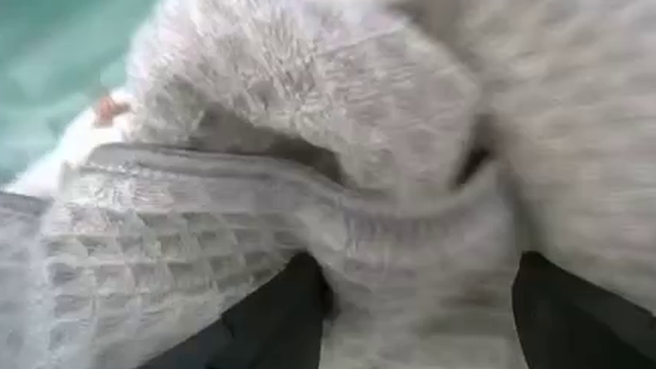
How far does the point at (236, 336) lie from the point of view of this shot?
7 cm.
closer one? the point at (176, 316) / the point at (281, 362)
The point at (281, 362).
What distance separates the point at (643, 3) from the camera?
8 cm.
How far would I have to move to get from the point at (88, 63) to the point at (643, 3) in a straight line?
19 cm.
